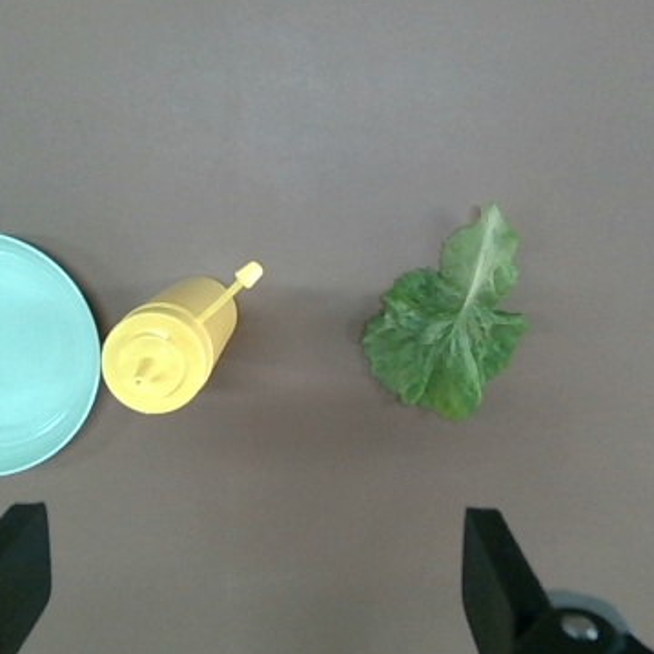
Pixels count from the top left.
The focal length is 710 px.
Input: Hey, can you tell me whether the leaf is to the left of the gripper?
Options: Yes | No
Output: No
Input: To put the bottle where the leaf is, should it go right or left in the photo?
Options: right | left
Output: right
